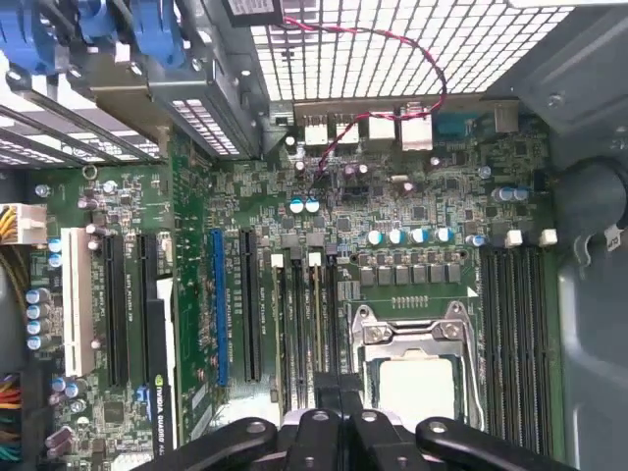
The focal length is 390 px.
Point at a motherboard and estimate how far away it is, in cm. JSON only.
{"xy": [397, 267], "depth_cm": 23.3}
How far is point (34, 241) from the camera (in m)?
0.225
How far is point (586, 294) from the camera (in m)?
0.219
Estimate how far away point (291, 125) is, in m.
0.217
